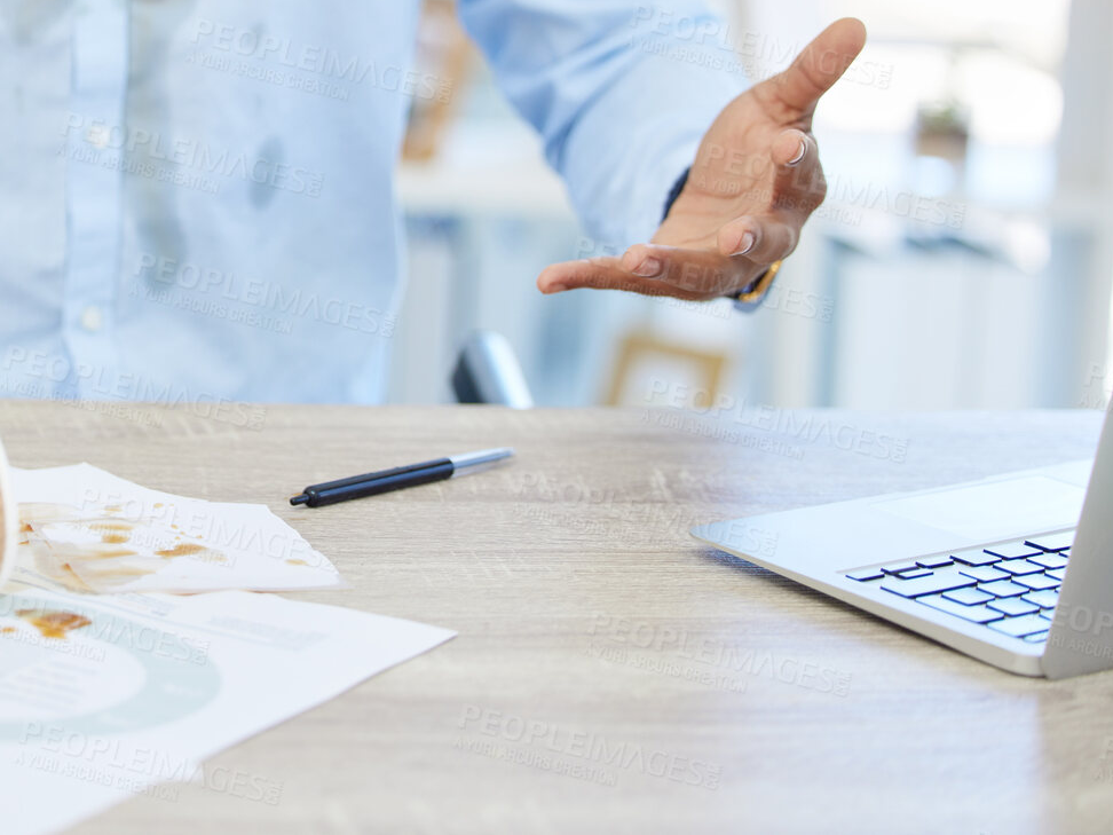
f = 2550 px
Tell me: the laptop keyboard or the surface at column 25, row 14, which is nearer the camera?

laptop keyboard

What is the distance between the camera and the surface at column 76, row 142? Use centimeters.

128

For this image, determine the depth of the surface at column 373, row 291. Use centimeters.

137

